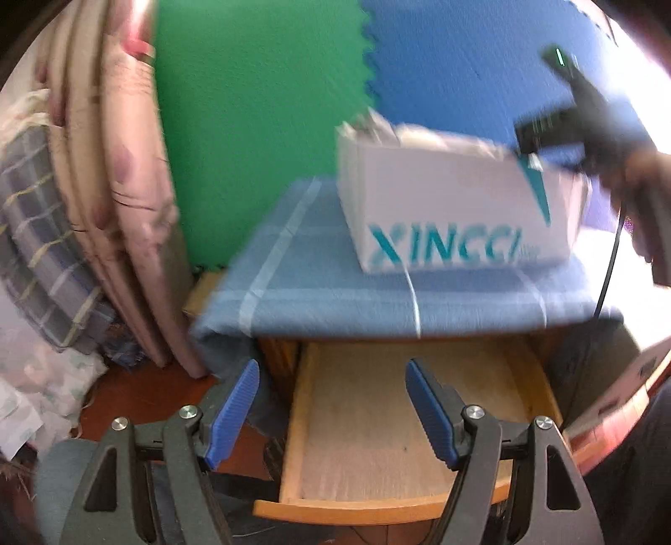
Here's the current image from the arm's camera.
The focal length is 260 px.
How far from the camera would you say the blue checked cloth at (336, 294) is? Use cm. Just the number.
20.3
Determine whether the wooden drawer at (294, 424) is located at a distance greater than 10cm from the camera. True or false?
true
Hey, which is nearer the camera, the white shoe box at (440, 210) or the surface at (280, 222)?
white shoe box at (440, 210)
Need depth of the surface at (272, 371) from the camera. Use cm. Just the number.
32.3
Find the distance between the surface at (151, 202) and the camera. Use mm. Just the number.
415
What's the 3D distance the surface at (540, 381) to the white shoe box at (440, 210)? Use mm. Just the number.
316
